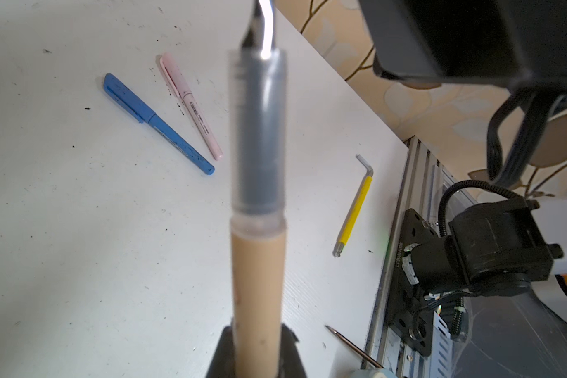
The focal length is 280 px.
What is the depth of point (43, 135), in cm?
23.3
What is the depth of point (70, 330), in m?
0.190
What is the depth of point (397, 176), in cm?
49.0
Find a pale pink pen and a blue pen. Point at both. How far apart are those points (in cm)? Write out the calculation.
Pale pink pen: pixel (170, 69), depth ≈ 32.2 cm
Blue pen: pixel (115, 88), depth ≈ 27.3 cm
Gap across the image ≈ 5.4 cm
Depth gap = 32.2 - 27.3 = 4.9 cm
Straight-line distance = sqrt(gap across the image^2 + depth gap^2) = sqrt(5.4^2 + 4.9^2) = 7.3 cm
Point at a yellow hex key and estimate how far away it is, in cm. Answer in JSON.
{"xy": [346, 229], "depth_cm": 36.2}
